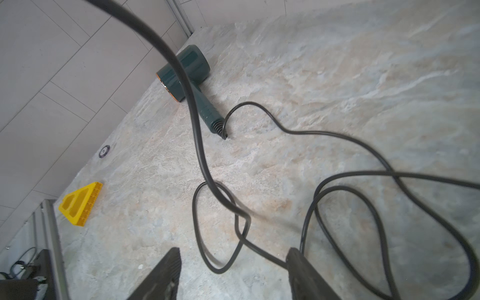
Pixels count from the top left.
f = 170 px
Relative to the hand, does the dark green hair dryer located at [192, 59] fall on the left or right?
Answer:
Left, as far as I can tell.
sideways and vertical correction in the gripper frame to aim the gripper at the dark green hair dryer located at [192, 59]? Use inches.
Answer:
The gripper should go 3.8 in left and 4.2 in up.
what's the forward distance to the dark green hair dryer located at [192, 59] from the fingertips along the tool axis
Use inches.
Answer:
Around 15.0 in forward.
